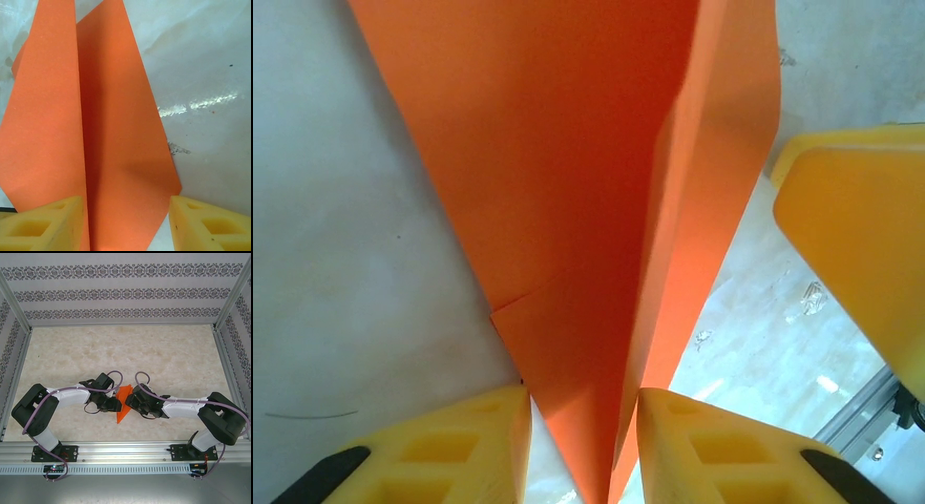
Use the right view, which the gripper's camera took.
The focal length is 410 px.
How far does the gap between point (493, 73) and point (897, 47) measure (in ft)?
0.466

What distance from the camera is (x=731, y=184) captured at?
0.356 feet

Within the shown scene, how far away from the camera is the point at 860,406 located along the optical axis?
0.817 feet

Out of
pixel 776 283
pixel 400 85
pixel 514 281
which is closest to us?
pixel 400 85

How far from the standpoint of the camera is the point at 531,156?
0.074m

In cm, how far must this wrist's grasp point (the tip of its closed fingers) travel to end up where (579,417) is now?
0.7

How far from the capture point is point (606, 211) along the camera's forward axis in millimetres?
84

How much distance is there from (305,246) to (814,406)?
0.229 m

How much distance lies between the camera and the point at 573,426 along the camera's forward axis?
100mm

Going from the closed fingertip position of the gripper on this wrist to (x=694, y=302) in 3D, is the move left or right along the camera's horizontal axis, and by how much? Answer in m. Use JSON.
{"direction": "right", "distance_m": 0.031}

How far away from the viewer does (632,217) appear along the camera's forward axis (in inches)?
3.42

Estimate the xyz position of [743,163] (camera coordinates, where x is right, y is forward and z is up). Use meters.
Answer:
(0.042, 0.108, 0.024)

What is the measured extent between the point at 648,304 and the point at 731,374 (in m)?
0.067

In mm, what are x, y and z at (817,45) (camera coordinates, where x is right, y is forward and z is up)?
(65, 113, 58)

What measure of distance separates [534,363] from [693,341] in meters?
0.059

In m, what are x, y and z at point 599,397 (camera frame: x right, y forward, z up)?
(0.004, 0.098, -0.034)

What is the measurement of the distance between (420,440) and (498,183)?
0.046 m

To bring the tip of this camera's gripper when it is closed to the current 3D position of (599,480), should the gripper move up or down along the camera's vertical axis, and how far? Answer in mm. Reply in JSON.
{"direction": "down", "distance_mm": 26}

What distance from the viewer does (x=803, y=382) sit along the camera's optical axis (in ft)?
0.614

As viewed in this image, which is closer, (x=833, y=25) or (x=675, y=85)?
(x=675, y=85)

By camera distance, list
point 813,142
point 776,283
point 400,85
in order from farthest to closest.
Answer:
1. point 776,283
2. point 813,142
3. point 400,85

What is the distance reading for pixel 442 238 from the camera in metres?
0.073

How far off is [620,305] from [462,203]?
4.2 centimetres

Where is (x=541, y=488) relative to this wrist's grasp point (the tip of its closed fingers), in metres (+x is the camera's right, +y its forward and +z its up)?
(-0.012, 0.017, -0.028)

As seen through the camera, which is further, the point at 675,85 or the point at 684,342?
the point at 684,342

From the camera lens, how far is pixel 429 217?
71 mm

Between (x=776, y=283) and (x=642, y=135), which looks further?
(x=776, y=283)
